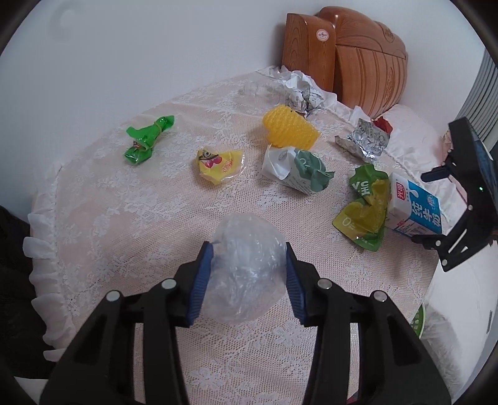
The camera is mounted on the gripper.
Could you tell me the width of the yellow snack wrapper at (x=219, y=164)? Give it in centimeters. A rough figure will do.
About 5 centimeters across.

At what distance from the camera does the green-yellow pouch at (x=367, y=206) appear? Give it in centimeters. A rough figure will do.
The green-yellow pouch at (x=367, y=206) sits about 19 centimeters away.

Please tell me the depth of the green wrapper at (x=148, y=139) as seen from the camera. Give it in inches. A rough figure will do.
I'd say 10 inches.

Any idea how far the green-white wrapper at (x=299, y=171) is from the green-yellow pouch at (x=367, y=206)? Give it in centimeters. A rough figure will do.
The distance is about 9 centimeters.

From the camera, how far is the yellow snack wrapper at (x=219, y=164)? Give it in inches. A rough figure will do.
9 inches from the camera.

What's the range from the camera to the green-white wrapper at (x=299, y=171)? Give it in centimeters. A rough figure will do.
Maybe 21 centimeters.

